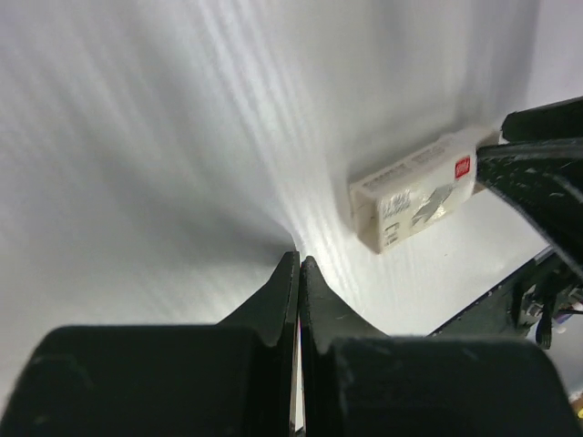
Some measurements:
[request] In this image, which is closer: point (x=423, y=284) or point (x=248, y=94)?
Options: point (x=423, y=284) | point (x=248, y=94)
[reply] point (x=248, y=94)
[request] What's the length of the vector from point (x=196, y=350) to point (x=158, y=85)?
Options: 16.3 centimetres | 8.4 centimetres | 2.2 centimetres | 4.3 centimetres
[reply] 8.4 centimetres
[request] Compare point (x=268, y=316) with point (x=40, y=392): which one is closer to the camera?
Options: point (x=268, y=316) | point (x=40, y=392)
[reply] point (x=40, y=392)
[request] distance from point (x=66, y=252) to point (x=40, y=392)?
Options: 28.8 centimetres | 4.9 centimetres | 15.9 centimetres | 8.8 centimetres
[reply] 8.8 centimetres
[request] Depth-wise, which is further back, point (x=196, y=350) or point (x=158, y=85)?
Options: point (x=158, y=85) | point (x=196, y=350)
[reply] point (x=158, y=85)
